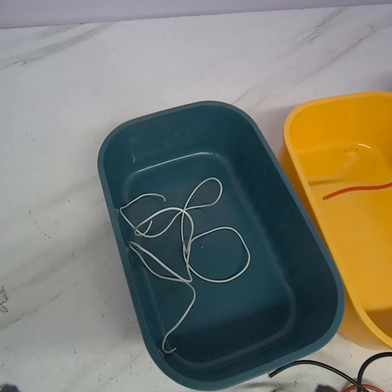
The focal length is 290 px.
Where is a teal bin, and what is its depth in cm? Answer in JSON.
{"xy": [216, 379], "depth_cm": 20.8}
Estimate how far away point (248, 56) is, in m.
0.427
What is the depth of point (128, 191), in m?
0.328
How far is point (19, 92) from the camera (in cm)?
39.6
